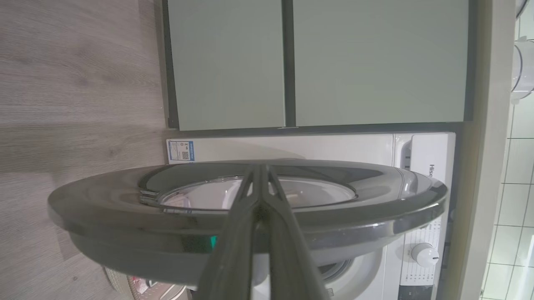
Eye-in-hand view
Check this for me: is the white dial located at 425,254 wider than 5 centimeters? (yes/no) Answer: Yes.
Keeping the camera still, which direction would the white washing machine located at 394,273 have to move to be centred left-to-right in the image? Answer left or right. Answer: Left.
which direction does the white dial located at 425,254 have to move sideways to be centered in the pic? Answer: Left.
